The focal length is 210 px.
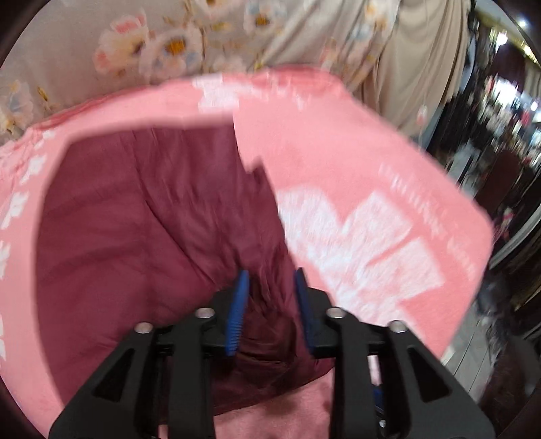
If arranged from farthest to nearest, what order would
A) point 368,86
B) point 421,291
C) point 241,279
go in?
point 368,86 → point 421,291 → point 241,279

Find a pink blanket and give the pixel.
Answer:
(372,152)

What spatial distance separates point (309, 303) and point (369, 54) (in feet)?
3.17

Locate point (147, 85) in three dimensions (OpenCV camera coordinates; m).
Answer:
(-0.406, -0.444, 0.494)

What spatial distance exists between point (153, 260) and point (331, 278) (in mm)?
189

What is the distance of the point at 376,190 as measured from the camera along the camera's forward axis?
0.33m

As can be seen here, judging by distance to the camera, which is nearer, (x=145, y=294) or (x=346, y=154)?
(x=145, y=294)

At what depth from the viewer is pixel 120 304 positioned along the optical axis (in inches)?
5.47

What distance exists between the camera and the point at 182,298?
16.2 centimetres

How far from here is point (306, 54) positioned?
623 millimetres

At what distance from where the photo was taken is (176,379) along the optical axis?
0.04m

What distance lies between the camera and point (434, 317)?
18.6 centimetres

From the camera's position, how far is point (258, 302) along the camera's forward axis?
17.1cm

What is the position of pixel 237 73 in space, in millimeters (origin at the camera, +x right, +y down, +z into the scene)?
(-119, -530, 614)

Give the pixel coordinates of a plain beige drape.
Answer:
(423, 61)

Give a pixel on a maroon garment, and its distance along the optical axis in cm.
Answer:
(135,220), 20.2 cm

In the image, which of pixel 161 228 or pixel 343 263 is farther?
pixel 343 263

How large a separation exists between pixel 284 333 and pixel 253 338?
25mm

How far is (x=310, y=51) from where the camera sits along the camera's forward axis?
617mm

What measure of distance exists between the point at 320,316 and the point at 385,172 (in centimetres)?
39.4
